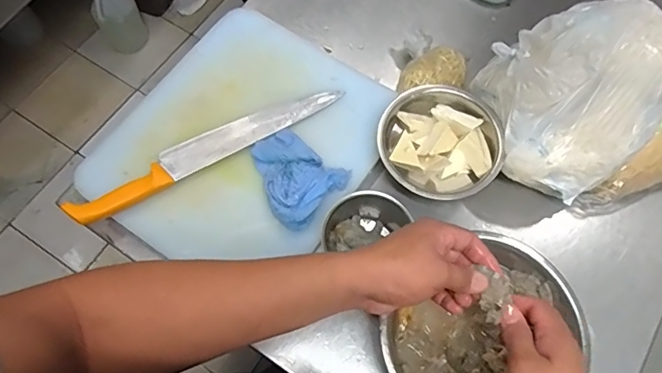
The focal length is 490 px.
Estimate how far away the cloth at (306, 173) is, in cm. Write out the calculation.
Edges: (255, 143), (317, 208)
Real size ≈ 12.7 cm
Size in pixels = √((317 − 255)² + (208 − 143)²) = 90 px
Depth = focal length × real size / size in pixels = 490 × 12.7 / 90 = 69.1 cm
